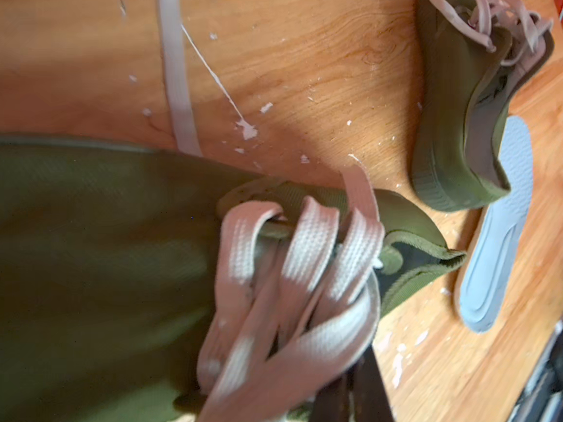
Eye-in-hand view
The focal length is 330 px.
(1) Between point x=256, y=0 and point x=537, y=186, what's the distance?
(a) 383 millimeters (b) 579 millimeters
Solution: (a) 383 millimeters
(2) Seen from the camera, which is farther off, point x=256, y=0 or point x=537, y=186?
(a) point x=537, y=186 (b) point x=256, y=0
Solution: (a) point x=537, y=186
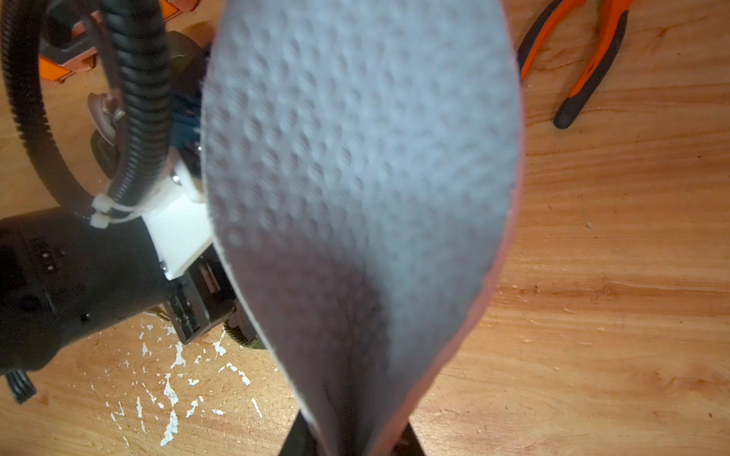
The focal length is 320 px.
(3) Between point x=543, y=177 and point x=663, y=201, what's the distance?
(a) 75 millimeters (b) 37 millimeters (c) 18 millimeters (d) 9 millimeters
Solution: (a) 75 millimeters
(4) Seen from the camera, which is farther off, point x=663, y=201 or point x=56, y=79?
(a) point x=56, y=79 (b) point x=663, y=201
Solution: (a) point x=56, y=79
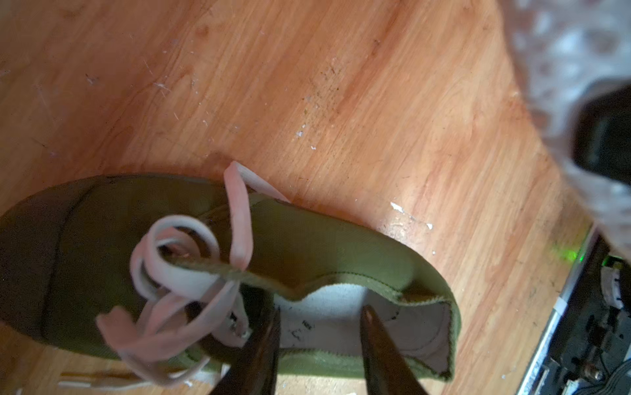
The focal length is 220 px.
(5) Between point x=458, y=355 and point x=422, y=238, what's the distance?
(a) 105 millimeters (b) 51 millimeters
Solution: (a) 105 millimeters
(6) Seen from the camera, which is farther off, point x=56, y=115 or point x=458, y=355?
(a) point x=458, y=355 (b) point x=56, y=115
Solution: (a) point x=458, y=355
